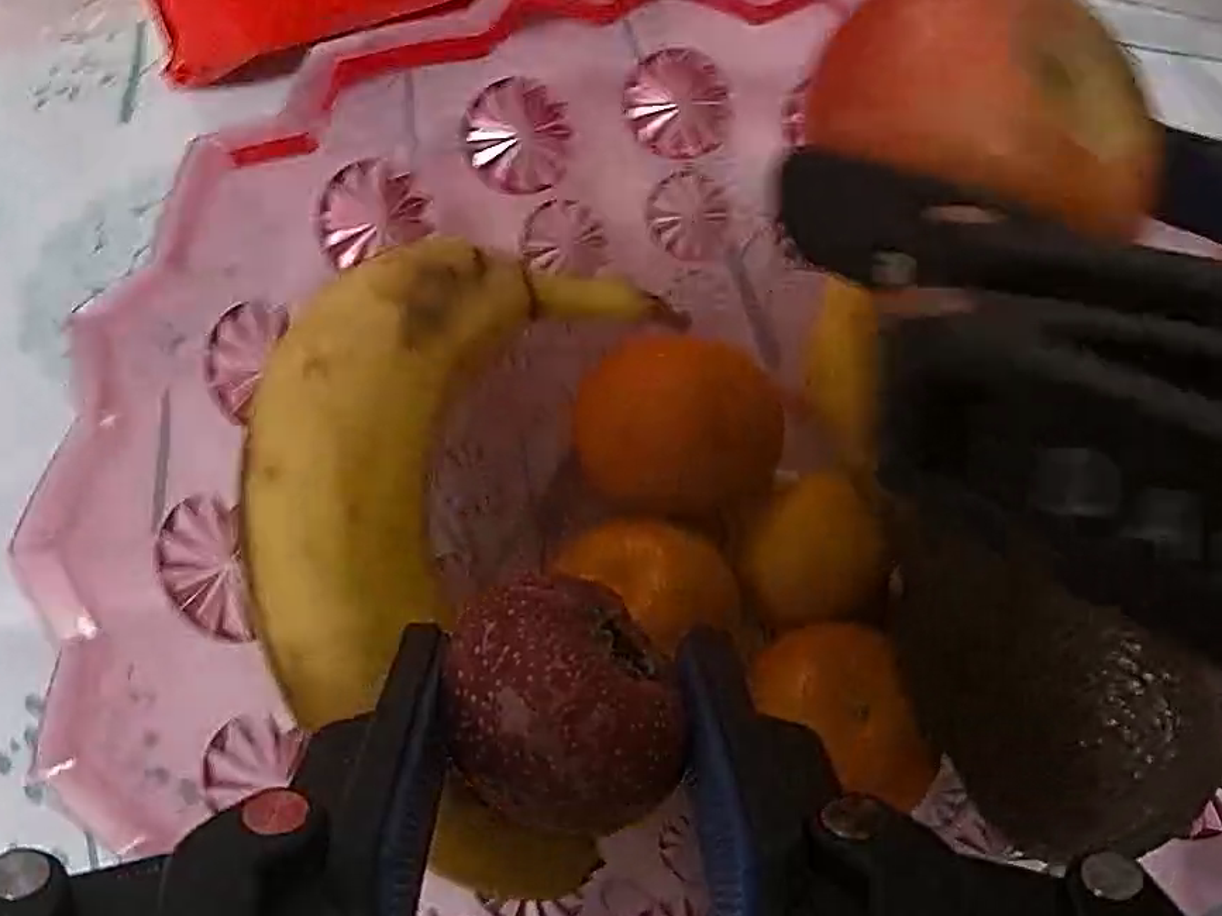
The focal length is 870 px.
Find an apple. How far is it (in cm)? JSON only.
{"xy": [981, 99], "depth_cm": 10.9}
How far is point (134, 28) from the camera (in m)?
0.294
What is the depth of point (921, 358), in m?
0.069
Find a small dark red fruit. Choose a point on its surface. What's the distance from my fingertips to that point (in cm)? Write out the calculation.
Where the fingertips would meet: at (549, 659), depth ≈ 13.1 cm
Small dark red fruit: at (558, 702), depth ≈ 9.9 cm
Forward = object depth - fingertip depth = 9.9 - 13.1 = -3.2 cm
Right of the fingertips ≈ 0.1 cm
Down from the fingertips ≈ -0.3 cm
Distance = √(forward² + right² + down²) = √((-3.2)² + 0.1² + (-0.3)²) = 3.2 cm
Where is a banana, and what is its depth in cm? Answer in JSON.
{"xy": [333, 479], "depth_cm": 13.8}
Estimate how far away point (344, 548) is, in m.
0.133
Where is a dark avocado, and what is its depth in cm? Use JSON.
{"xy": [1066, 734], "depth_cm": 11.7}
